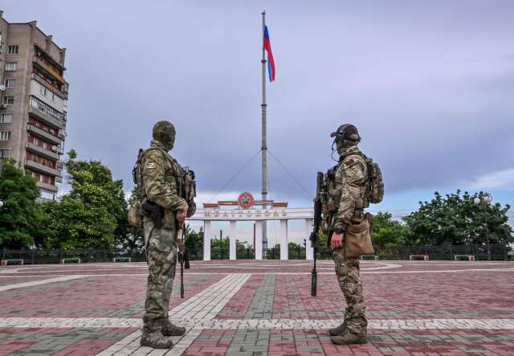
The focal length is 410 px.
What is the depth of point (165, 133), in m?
4.559
